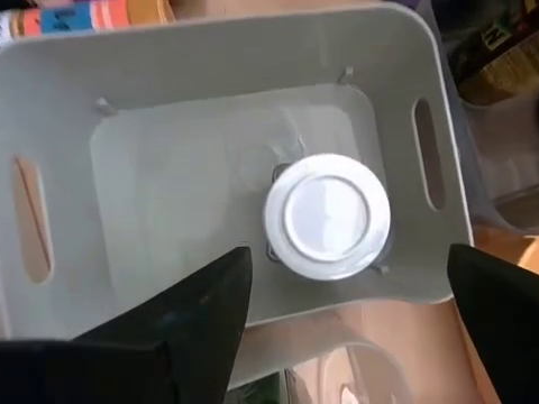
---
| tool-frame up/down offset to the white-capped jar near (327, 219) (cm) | up 0.4 |
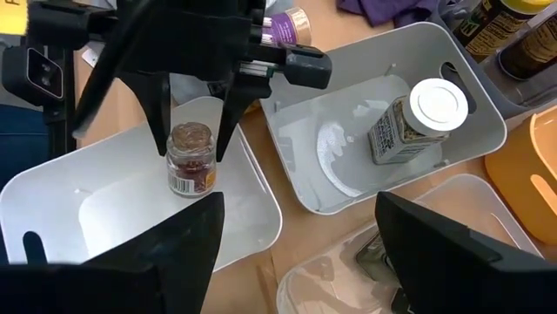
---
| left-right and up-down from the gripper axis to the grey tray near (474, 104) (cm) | right 18.8 and up 0.6 |
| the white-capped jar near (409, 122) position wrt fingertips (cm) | right 9.7, up 0.2 and forward 12.6 |
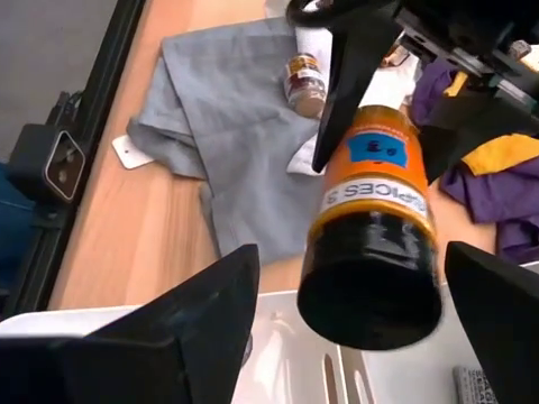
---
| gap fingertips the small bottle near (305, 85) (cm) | 28.9 |
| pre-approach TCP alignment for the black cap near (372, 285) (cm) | right 0.7 and down 0.5 |
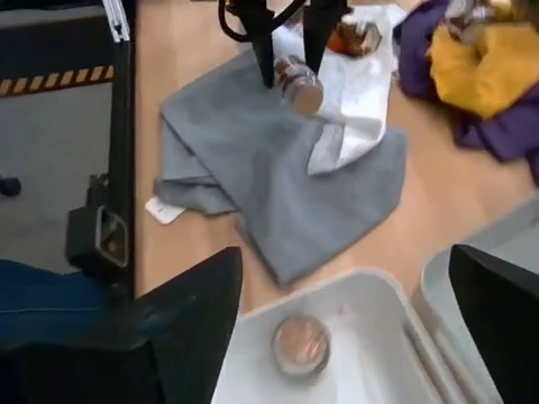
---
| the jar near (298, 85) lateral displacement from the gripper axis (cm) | left 2.3 |
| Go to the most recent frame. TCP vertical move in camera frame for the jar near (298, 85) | up |
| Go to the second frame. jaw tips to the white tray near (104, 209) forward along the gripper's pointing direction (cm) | 16.1 |
